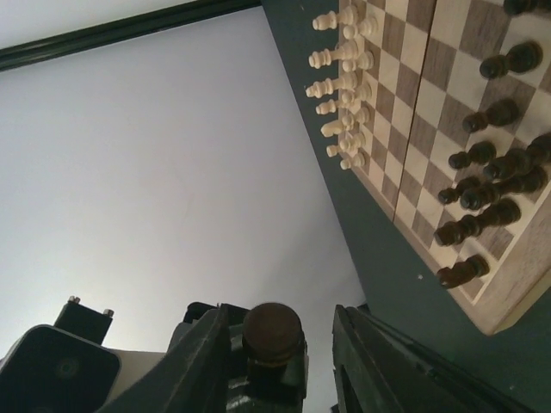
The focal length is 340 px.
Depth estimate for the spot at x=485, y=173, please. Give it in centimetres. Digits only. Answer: 17.3
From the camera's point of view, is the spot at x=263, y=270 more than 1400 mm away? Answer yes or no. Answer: no
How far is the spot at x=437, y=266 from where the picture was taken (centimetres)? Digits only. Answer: 32.3
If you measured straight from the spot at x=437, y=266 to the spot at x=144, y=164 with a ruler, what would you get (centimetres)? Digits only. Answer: 59.7
